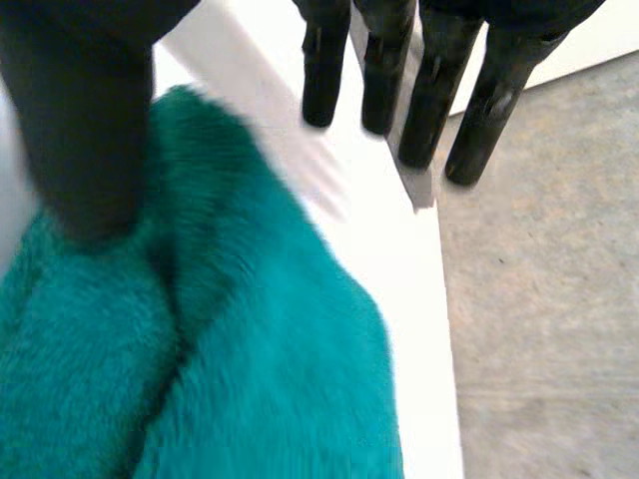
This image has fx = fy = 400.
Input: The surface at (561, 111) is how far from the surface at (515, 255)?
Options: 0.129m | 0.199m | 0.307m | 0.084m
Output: 0.307m
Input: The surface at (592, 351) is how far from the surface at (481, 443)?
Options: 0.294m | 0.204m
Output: 0.204m
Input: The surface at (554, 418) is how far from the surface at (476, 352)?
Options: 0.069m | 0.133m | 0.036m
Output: 0.133m
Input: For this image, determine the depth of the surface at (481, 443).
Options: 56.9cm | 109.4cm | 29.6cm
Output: 56.9cm
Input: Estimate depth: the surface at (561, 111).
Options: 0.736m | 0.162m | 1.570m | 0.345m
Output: 0.736m
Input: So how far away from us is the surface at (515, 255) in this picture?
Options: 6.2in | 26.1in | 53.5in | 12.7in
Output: 26.1in
